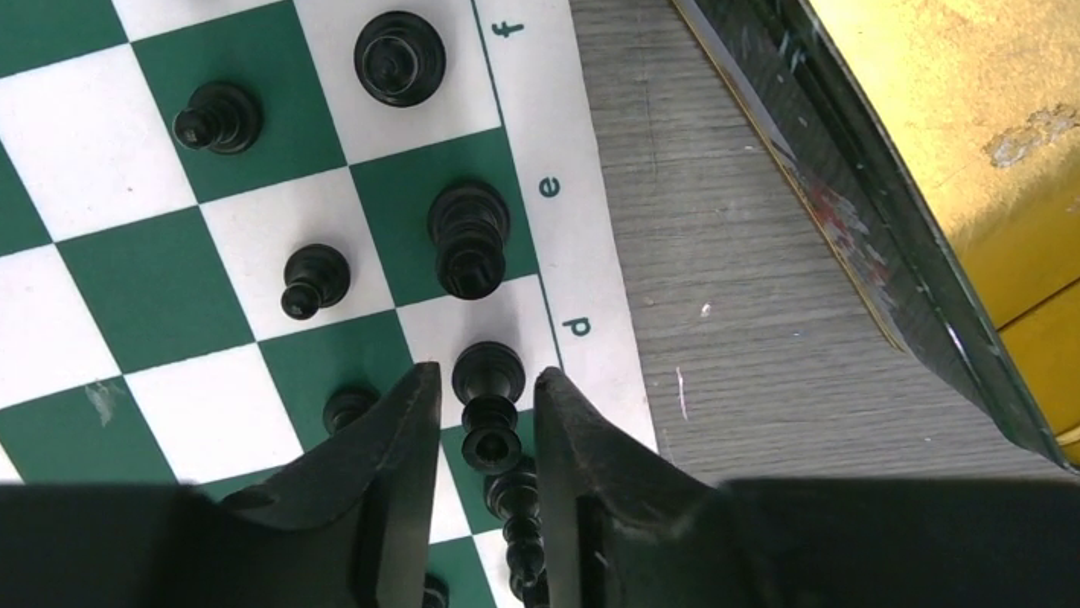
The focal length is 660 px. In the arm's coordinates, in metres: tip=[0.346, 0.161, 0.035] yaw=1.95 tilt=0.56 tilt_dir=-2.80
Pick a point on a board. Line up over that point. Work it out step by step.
Board: pixel (84, 354)
Going straight down, the gripper lands at: (482, 352)
Gap right in the image ~ -0.102 m
Gap up in the image ~ -0.001 m
Image right, in the arm's axes = (cos(yaw), sin(yaw)) = (cos(1.95), sin(1.95)) = (-0.370, 0.929)
Image up, in the arm's axes = (-sin(yaw), cos(yaw)) = (-0.929, -0.370)
Move = gap right * image right + gap up * image up = -0.102 * (-0.370, 0.929) + (-0.001) * (-0.929, -0.370) = (0.039, -0.094) m
New position = tip + move = (0.346, 0.161) + (0.039, -0.094) = (0.385, 0.067) m
Distance to move = sqrt(0.039**2 + (-0.094)**2) = 0.102 m
Lined up to begin with (within 0.02 m)? 0.102 >= 0.02, so no
